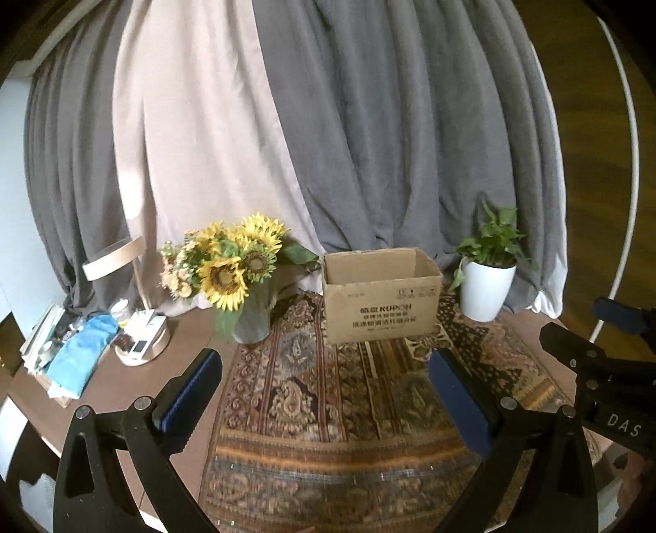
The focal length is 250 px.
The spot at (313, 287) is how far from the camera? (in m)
approximately 0.695 metres
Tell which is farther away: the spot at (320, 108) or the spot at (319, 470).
the spot at (320, 108)
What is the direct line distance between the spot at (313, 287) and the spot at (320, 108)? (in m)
approximately 0.457 metres
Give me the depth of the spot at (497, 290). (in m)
approximately 0.464 metres
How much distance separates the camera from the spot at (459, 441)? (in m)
approximately 0.283 metres
